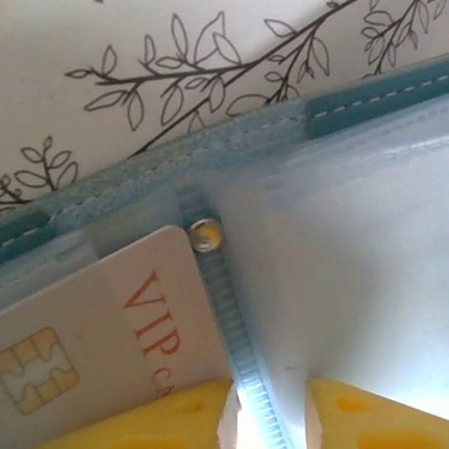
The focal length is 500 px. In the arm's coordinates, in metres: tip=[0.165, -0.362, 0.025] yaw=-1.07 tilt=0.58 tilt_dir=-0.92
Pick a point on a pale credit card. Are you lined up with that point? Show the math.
Pale credit card: pixel (120, 336)
Where the gripper would land: (266, 397)
Gap right in the picture ≈ -0.024 m
Gap up in the picture ≈ 0.022 m
Picture right, in the arm's axes = (cos(yaw), sin(yaw)) = (cos(-1.07), sin(-1.07)) = (0.480, -0.877)
Picture up, in the arm's axes = (-sin(yaw), cos(yaw)) = (0.877, 0.480)
Move = gap right · picture right + gap up · picture up = -0.024 · (0.480, -0.877) + 0.022 · (0.877, 0.480) = (0.008, 0.032) m
Target = tip + move = (0.165, -0.362) + (0.008, 0.032) = (0.173, -0.330) m
Distance to move = √(0.008² + 0.032²) = 0.033 m
Lined up (within 0.02 m)? 0.033 ≥ 0.02, so no
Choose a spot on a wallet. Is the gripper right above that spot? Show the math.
Wallet: pixel (395, 235)
Where the gripper would land: (266, 397)
Gap right in the picture ≈ 0.020 m
Gap up in the picture ≈ 0.032 m
Picture right, in the arm's axes = (cos(yaw), sin(yaw)) = (cos(-1.07), sin(-1.07)) = (0.480, -0.877)
Picture up, in the arm's axes = (-sin(yaw), cos(yaw)) = (0.877, 0.480)
Move = gap right · picture right + gap up · picture up = 0.020 · (0.480, -0.877) + 0.032 · (0.877, 0.480) = (0.038, -0.002) m
Target = tip + move = (0.165, -0.362) + (0.038, -0.002) = (0.203, -0.364) m
Distance to move = √(0.038² + (-0.002)²) = 0.038 m
Lined up (within 0.02 m)? 0.038 ≥ 0.02, so no
